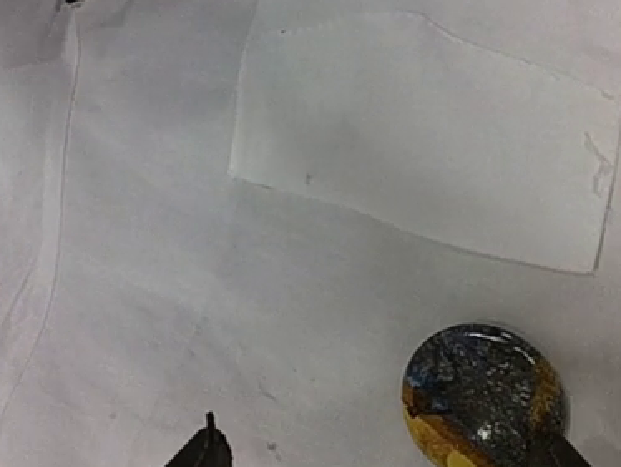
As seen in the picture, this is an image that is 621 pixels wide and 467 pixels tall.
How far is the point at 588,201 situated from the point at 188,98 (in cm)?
12.2

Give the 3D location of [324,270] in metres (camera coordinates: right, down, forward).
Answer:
(0.004, 0.010, 0.154)

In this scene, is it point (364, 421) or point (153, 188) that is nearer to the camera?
point (364, 421)

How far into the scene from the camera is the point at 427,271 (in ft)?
0.465

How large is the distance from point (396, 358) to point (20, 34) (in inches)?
7.38

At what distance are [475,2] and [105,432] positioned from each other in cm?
17.2

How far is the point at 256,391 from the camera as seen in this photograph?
0.526ft

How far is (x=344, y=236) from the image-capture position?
0.500 feet

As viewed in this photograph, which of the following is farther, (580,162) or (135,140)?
(135,140)

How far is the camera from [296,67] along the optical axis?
0.158 meters

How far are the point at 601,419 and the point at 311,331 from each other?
79mm

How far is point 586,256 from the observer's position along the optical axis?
12.3 centimetres

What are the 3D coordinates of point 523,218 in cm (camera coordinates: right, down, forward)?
(5.1, -0.3, 13.1)

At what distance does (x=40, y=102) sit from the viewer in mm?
193

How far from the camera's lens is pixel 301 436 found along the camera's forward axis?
15.5 centimetres

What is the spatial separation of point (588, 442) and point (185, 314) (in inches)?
4.63

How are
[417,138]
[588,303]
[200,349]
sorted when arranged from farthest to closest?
[200,349] > [417,138] > [588,303]

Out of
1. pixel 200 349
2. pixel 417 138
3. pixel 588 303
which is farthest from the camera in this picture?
pixel 200 349

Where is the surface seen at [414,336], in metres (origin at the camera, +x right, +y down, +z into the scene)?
(0.026, 0.027, 0.143)

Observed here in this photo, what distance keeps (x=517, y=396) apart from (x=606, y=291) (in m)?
0.032

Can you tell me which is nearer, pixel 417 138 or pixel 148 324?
pixel 417 138

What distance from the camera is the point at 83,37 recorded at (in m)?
0.193

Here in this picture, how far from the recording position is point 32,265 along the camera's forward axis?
0.188 metres
